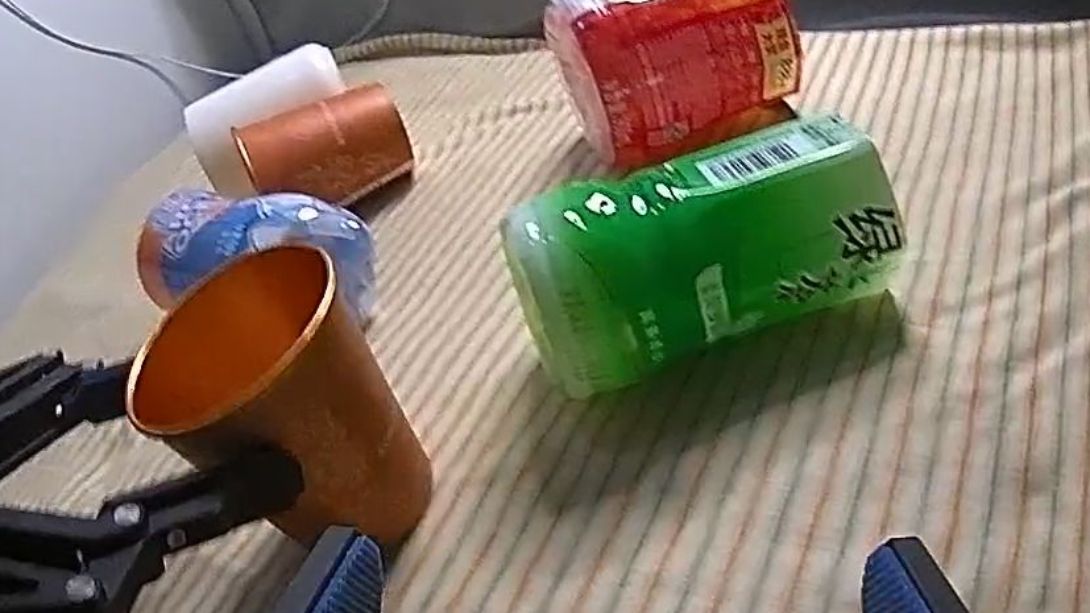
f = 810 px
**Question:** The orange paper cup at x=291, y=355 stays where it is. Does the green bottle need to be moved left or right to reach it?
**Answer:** left

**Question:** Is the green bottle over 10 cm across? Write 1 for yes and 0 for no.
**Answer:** 0

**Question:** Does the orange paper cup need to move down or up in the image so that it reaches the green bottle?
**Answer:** up

